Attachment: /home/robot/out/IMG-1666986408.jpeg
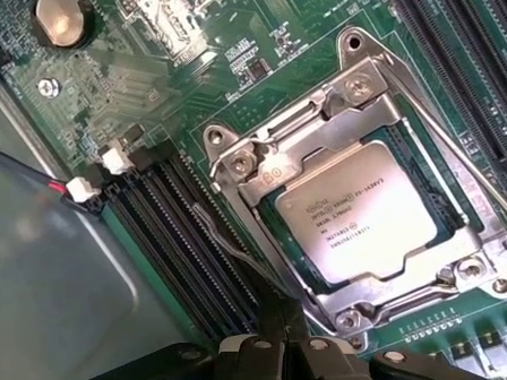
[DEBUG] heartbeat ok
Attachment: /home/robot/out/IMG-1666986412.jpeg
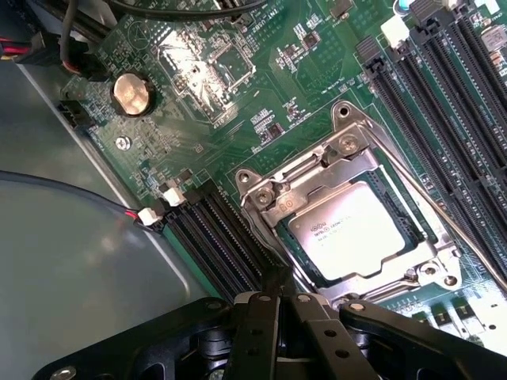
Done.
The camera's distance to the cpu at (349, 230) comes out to 6 inches.
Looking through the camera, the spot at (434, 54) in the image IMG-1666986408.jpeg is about 5 inches away.
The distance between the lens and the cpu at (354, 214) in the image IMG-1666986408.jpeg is 6 inches.
